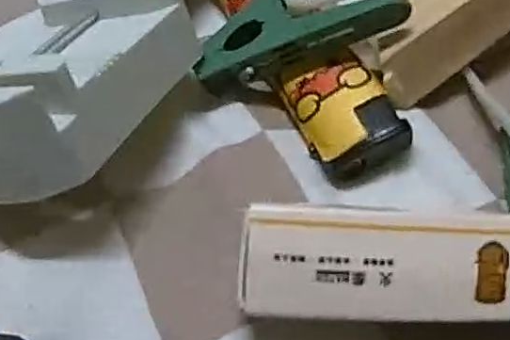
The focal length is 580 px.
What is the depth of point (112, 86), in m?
0.11
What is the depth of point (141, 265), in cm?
11.6
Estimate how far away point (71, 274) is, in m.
0.12
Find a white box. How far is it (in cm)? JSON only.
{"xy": [311, 263], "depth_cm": 9.5}
